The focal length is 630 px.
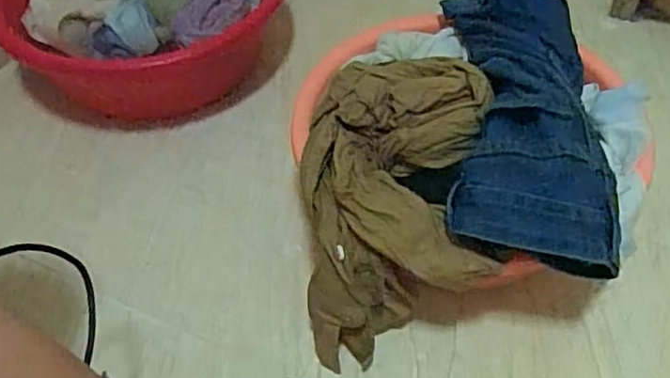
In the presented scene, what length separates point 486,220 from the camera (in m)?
0.495

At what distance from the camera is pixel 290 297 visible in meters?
0.640

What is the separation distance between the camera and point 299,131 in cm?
61.4

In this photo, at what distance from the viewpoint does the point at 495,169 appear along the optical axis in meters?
0.507

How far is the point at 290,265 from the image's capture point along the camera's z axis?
0.666m

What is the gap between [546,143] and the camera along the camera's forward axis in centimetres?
50.1

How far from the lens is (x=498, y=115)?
1.718 feet

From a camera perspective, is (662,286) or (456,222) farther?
(662,286)

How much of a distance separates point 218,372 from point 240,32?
0.373m

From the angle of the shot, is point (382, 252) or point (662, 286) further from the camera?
point (662, 286)

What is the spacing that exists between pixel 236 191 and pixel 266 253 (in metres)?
0.099

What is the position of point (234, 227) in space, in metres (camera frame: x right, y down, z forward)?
(-0.112, 0.043, 0.712)

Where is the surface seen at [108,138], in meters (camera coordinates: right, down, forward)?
(-0.288, -0.064, 0.813)

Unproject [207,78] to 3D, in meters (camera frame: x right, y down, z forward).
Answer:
(-0.153, -0.132, 0.766)

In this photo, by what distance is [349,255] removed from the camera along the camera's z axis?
54.2cm

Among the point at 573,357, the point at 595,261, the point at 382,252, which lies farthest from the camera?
the point at 573,357

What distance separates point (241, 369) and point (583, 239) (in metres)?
0.330

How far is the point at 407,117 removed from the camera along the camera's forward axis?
538 mm

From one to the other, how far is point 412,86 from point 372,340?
24.0 centimetres

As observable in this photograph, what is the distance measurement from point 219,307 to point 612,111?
43.6 centimetres

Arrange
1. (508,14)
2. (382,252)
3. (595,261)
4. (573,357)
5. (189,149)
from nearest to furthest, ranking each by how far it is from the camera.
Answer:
(595,261) → (382,252) → (573,357) → (508,14) → (189,149)

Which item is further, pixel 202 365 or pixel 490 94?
pixel 202 365

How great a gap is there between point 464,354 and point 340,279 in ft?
0.508
